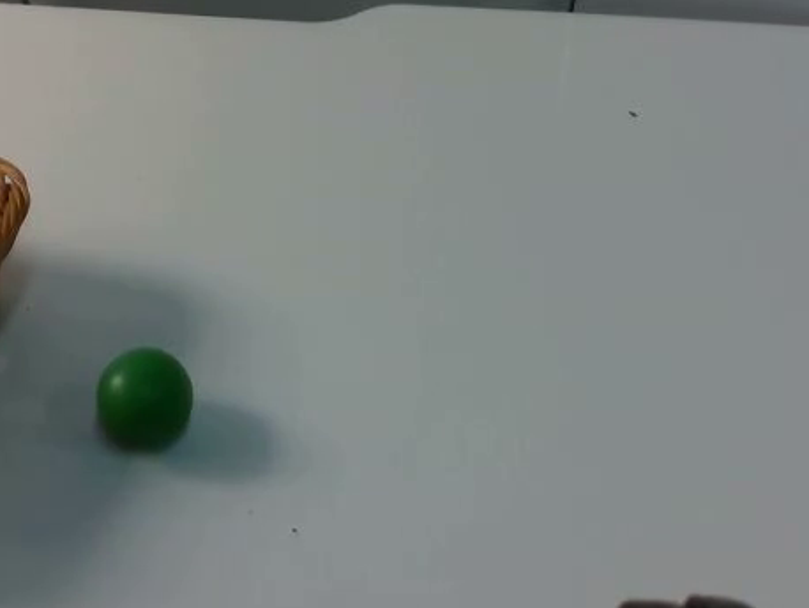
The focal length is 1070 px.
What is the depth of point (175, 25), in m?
0.747
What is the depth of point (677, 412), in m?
0.508
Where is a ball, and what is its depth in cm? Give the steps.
Pixel: (145, 400)
Opposite edges: (144, 347), (144, 451)
Span in the image = 451 - 347 = 104 px
Physical span ≈ 4.7 cm
Depth = focal length · physical span / span in the image = 1070 · 4.7 / 104 = 48.4 cm
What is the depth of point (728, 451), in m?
0.492
